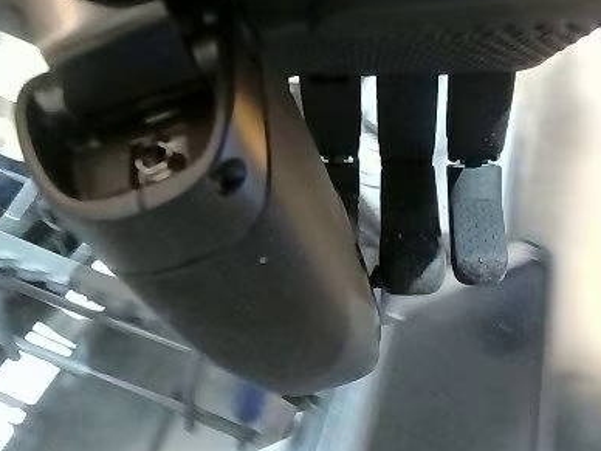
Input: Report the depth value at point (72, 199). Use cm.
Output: 5.2 centimeters.
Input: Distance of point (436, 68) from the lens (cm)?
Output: 6.7 centimeters.
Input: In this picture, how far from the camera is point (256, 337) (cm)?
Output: 7.2 centimeters.
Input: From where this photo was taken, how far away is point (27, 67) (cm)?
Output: 26.8 centimeters.
